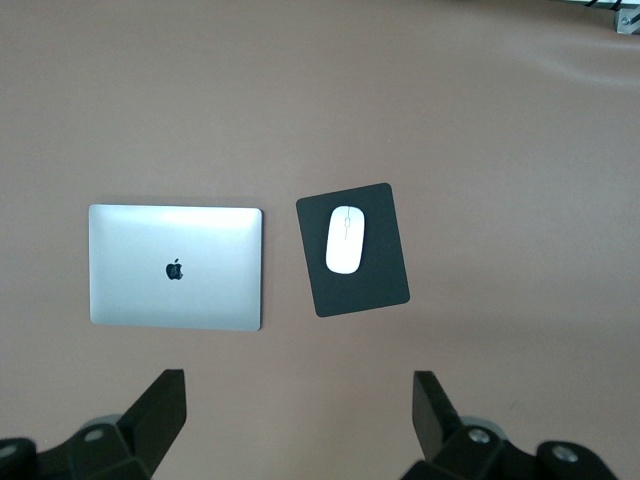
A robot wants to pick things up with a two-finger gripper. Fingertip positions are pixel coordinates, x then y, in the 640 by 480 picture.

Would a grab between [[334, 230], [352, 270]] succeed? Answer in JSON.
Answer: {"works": false, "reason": "finger_hits_object"}

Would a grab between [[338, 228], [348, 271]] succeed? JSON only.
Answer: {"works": false, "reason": "finger_hits_object"}

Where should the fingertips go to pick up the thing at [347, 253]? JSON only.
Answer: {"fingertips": [[322, 237], [367, 242]]}

